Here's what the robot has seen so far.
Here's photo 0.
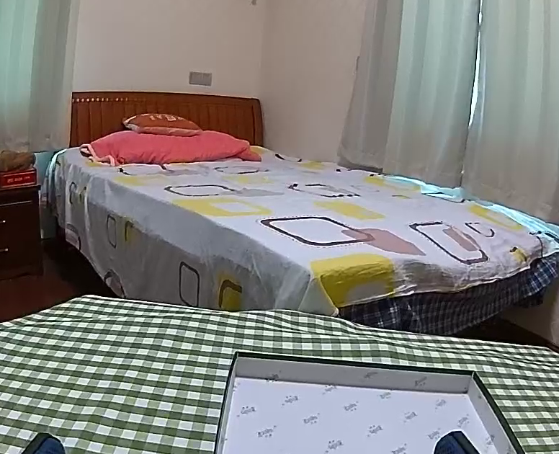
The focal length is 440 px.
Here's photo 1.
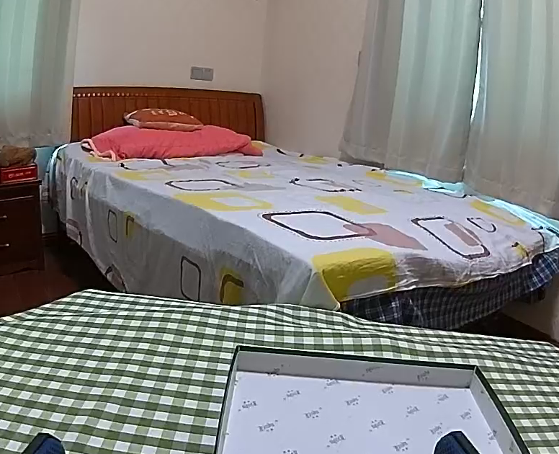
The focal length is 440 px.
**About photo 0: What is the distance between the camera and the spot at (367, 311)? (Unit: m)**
0.88 meters

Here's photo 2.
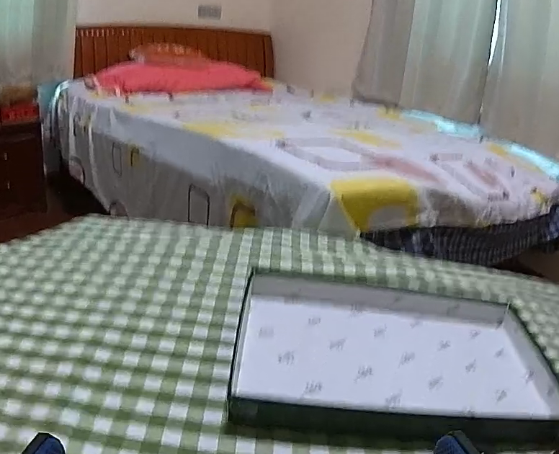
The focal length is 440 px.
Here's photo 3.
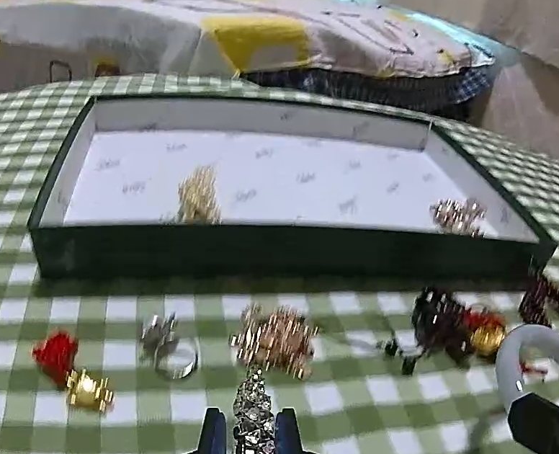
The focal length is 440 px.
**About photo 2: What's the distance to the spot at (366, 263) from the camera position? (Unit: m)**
0.62 meters

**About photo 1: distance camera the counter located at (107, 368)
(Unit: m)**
0.52 meters

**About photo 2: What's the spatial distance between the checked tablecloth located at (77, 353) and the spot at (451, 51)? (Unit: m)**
2.08 meters

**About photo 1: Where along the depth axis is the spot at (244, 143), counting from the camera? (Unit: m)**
2.57 meters

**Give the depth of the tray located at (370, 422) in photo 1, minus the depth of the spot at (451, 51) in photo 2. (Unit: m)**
-1.44 meters

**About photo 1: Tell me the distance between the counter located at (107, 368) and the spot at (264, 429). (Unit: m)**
0.22 meters

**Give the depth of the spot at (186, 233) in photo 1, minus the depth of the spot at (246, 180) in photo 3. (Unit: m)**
0.78 meters

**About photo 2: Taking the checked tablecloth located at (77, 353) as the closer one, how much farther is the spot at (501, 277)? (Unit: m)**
0.31 meters

